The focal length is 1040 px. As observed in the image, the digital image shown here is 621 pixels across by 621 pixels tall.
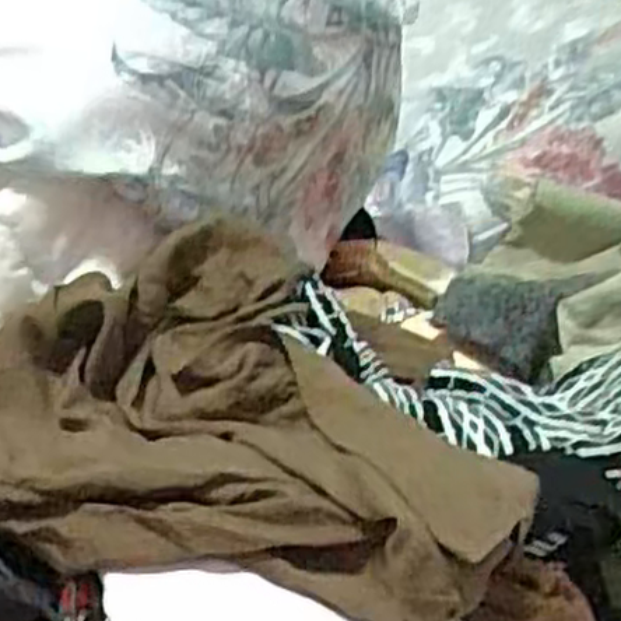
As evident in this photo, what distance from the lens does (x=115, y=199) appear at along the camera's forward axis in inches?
28.18

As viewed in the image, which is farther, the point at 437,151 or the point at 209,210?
the point at 437,151

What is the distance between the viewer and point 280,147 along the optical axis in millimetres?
799

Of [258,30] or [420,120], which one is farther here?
[420,120]

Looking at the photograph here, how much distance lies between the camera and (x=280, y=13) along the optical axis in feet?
2.642

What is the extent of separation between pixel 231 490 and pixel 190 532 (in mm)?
29

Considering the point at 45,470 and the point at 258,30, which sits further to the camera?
the point at 258,30

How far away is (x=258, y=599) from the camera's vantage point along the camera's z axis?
0.515 metres

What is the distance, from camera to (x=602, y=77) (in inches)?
44.91

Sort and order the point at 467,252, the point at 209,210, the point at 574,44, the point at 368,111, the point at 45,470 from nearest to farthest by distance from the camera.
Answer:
the point at 45,470 < the point at 209,210 < the point at 368,111 < the point at 467,252 < the point at 574,44

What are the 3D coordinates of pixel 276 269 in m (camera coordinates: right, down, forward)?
(-0.024, -0.029, 0.731)

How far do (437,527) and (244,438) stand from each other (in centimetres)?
12.9

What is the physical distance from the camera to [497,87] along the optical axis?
3.997ft

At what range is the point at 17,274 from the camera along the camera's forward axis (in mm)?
703

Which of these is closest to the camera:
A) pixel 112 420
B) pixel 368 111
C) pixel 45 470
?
pixel 45 470

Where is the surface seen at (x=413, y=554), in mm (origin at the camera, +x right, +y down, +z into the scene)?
(48, 114, 490)

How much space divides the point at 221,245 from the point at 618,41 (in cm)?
67.8

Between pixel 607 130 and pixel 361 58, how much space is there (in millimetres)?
378

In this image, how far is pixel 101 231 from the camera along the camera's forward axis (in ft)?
2.355

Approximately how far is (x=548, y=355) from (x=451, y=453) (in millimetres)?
218

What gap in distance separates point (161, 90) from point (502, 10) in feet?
2.502

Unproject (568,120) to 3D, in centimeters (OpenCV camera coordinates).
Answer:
(27.2, -20.0, 112.2)

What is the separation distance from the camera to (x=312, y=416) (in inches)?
23.33
